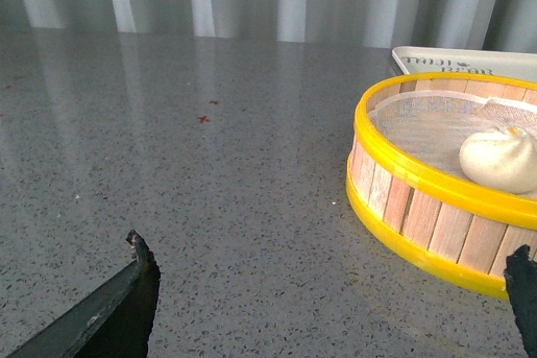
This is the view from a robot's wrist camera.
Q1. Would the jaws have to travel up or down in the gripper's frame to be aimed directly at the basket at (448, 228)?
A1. down

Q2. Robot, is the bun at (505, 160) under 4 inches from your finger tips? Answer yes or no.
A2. No.

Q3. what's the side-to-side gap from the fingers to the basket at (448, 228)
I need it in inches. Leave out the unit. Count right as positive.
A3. +3.2

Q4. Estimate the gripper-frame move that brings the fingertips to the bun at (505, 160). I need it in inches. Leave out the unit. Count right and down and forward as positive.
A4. (+5.3, +2.3, +6.7)

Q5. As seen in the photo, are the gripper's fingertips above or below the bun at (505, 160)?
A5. Below.

